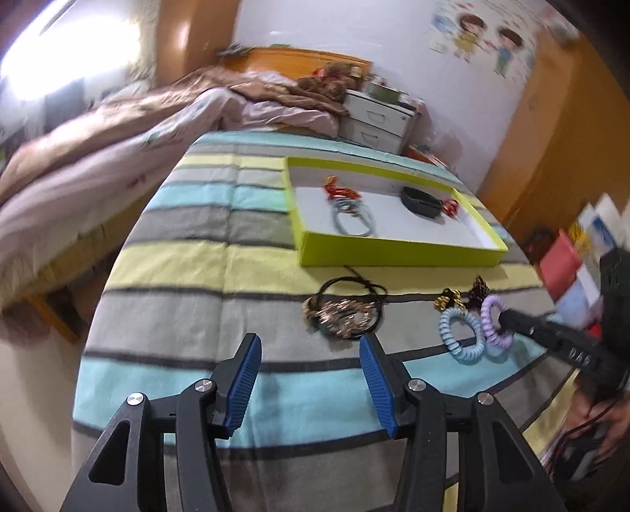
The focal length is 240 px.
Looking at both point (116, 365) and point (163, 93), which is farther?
point (163, 93)

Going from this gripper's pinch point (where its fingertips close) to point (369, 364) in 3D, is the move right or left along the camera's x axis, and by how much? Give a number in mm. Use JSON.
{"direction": "right", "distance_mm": 23}

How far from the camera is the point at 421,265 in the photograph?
0.728 ft

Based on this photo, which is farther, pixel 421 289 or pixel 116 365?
pixel 421 289

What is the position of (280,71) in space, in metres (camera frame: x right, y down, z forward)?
(-0.264, -1.665, 1.443)

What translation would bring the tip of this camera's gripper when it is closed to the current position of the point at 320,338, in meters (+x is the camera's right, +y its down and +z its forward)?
(0.005, 0.006, 0.025)

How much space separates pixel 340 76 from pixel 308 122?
561mm

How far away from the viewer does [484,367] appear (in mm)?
158

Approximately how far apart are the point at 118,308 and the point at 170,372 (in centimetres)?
6.5

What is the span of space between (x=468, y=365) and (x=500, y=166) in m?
1.531

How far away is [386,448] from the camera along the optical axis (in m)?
0.110

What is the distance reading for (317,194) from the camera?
273 mm

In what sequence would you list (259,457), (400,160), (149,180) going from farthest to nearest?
1. (149,180)
2. (400,160)
3. (259,457)

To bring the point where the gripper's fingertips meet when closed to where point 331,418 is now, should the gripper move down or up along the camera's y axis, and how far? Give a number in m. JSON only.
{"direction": "down", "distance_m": 0.046}

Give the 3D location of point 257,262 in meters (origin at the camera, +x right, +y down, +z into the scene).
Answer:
(-0.042, -0.011, 0.184)

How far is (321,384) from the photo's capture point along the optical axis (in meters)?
0.134

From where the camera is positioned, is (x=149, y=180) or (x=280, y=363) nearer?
(x=280, y=363)

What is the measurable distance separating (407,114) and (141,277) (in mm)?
1367

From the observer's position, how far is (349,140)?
4.124ft

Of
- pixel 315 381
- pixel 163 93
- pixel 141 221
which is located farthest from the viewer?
pixel 163 93

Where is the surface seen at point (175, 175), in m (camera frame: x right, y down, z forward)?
(-0.173, -0.127, 0.253)

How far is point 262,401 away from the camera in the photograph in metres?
0.119

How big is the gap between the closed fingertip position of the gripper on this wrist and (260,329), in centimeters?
3.8

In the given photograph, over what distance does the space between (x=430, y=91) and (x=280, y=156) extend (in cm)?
159.0

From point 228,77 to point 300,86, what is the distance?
2.315ft

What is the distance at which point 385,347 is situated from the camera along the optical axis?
0.159 metres

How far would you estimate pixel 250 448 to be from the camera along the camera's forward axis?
9.9cm
